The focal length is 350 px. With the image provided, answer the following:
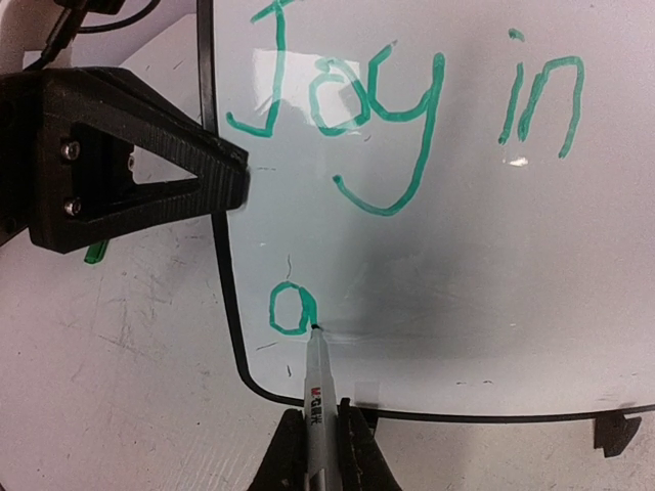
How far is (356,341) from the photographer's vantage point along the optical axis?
146 millimetres

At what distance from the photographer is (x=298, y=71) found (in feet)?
0.320

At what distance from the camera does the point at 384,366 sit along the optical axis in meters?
0.151

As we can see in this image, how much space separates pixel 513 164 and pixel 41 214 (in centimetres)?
16.3

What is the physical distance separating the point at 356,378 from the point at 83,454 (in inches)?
8.06

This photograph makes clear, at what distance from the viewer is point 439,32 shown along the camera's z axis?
8.5 centimetres

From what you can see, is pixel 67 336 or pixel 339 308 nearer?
pixel 339 308

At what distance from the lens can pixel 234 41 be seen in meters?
0.095

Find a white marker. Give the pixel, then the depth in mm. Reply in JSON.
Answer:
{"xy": [316, 378], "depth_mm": 105}

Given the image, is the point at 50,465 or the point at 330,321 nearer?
the point at 330,321

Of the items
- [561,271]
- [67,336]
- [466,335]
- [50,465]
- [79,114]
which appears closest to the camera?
[79,114]

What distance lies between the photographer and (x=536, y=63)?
0.270ft

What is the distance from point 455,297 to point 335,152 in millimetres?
70

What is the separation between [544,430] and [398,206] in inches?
6.82

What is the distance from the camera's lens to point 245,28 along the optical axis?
0.304 ft

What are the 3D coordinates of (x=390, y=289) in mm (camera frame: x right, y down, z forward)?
(27, 16, 131)

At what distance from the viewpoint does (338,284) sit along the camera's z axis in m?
0.134

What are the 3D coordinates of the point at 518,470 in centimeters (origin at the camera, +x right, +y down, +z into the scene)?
(11.6, 12.9, 15.4)
